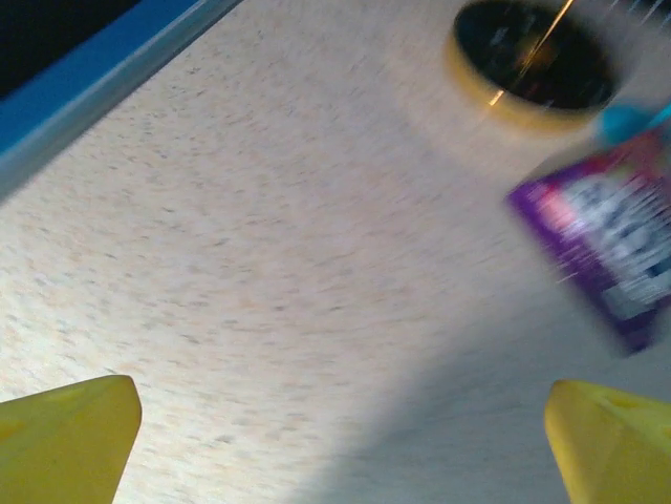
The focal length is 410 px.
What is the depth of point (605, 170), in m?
0.293
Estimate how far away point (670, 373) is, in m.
0.273
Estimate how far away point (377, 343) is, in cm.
25.6
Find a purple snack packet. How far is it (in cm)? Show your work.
Location: (598, 212)
Edge pixels: (583, 159), (652, 329)
Size in the image = sqrt((652 - 583)^2 + (329 - 159)^2) = 183 px
Physical size: about 12.8 cm
Depth = focal length * physical size / size in the image = 410 * 12.8 / 183 = 28.7 cm
